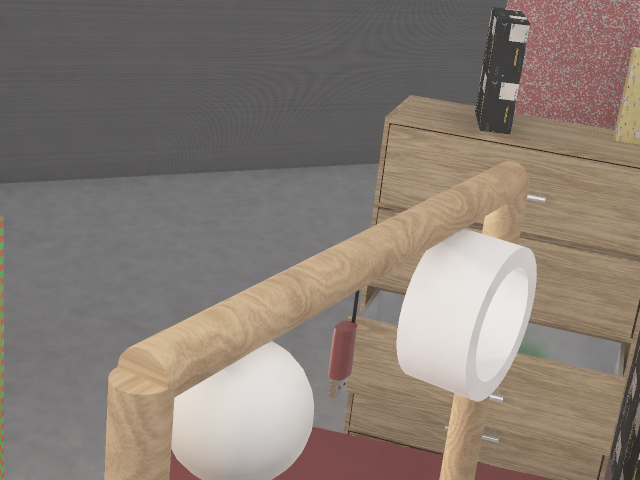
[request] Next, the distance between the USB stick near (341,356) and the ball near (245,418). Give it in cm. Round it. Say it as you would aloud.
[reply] Twelve centimetres
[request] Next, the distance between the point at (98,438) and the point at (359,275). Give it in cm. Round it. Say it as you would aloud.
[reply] One hundred ninety-three centimetres
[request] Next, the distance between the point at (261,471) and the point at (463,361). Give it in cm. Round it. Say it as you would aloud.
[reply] Nineteen centimetres
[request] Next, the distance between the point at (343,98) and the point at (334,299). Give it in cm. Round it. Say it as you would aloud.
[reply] Three hundred ninety-three centimetres
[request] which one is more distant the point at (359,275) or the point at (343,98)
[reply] The point at (343,98)
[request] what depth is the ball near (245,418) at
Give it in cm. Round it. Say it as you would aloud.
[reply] Forty-six centimetres
